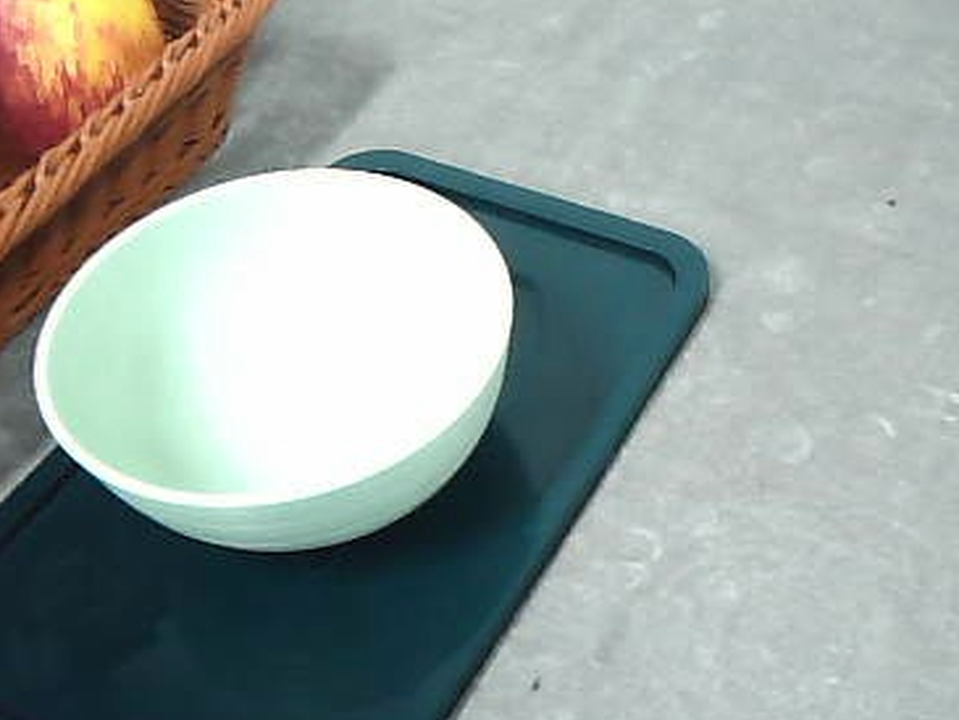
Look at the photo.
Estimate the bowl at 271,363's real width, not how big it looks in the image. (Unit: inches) Maybe 5.1 inches.
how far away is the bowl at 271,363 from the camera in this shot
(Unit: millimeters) Looks like 386 millimeters.
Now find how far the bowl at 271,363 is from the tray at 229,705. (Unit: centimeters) I get 11.5 centimeters.
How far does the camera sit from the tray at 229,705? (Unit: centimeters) It's roughly 33.5 centimeters from the lens.
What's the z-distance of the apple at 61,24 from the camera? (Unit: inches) About 16.3 inches.
